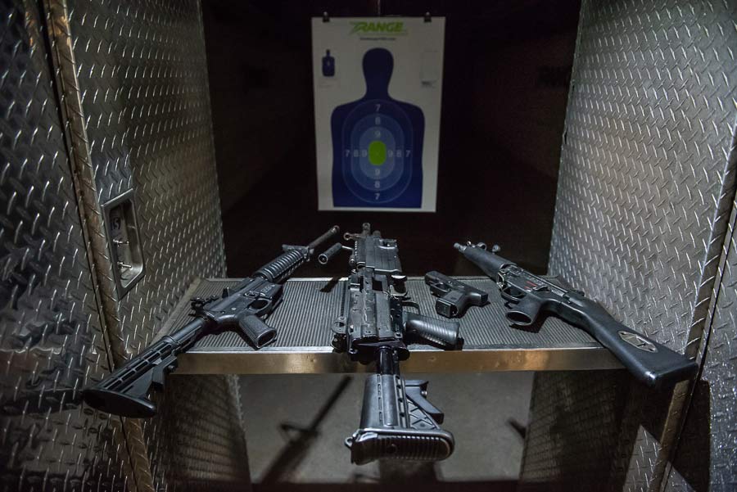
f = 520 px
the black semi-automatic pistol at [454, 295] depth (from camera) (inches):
46.4
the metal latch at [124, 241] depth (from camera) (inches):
37.7
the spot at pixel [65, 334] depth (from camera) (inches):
32.0
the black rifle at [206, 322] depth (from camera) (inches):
41.0
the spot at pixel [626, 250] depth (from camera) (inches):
42.7
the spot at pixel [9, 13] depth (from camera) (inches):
27.7
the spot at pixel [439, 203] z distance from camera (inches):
56.9
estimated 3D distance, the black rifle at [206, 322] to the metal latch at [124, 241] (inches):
8.7
